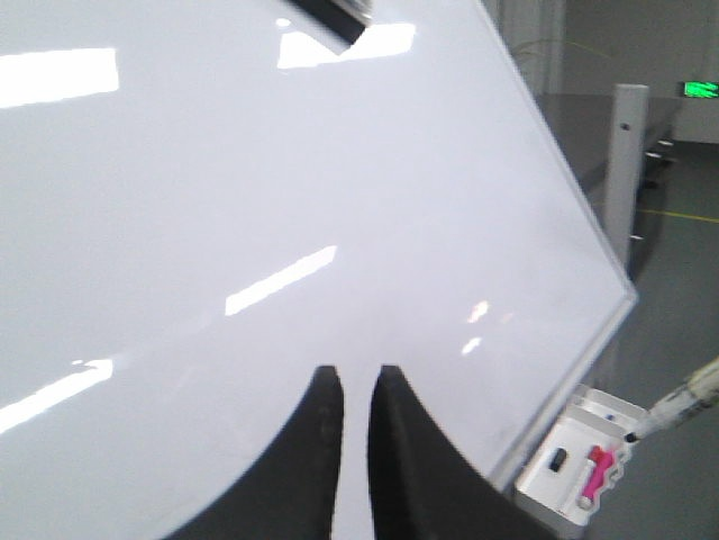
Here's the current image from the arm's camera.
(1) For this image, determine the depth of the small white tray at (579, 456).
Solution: roughly 74.5 cm
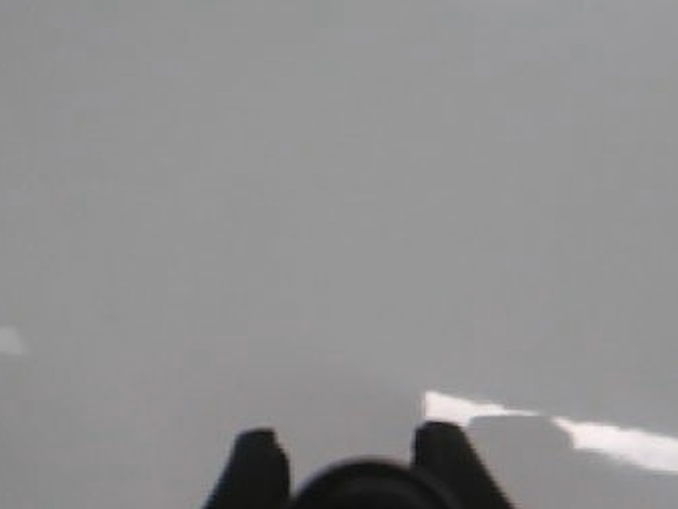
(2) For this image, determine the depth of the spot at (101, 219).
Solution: roughly 40.7 cm
